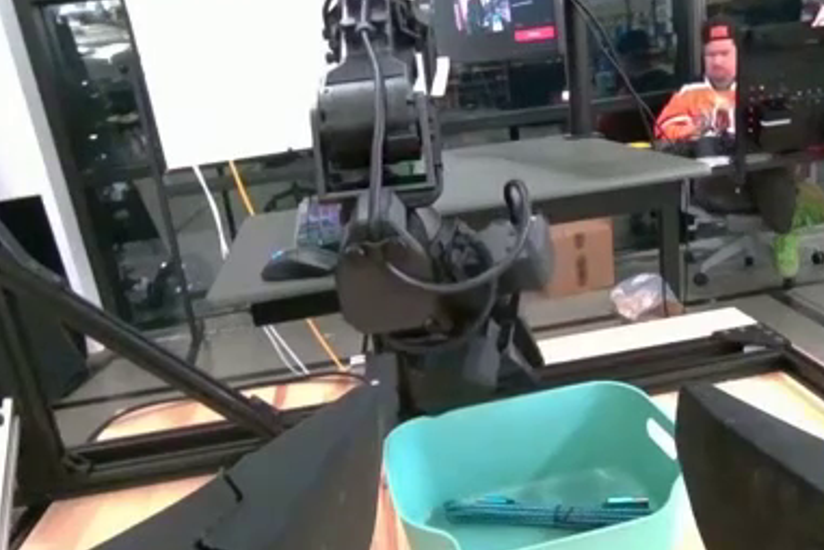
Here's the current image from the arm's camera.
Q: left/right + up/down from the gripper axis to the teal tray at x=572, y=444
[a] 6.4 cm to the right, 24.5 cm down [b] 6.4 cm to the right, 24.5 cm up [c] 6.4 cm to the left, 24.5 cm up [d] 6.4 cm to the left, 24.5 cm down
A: a
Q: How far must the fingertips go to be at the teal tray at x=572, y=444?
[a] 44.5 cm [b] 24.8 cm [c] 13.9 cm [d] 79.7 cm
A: a
